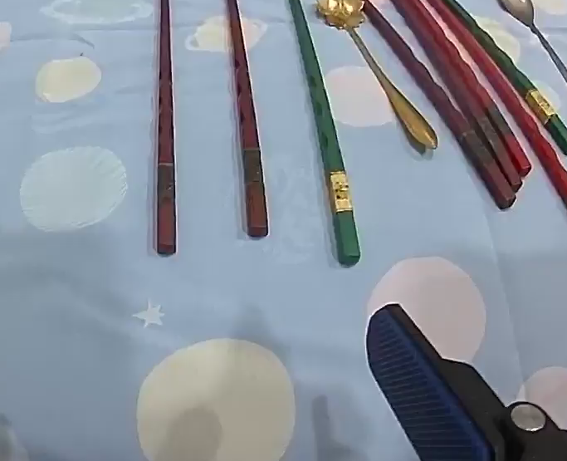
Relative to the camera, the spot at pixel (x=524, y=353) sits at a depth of 7.0 in.
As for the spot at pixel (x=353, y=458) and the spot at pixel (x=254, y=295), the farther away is the spot at pixel (x=254, y=295).
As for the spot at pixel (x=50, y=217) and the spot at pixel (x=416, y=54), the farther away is the spot at pixel (x=416, y=54).
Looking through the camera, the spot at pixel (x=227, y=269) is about 7.5 in away.
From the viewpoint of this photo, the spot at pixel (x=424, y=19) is 10.7 in away.
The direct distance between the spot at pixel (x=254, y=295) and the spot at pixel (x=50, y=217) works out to 3.6 in.
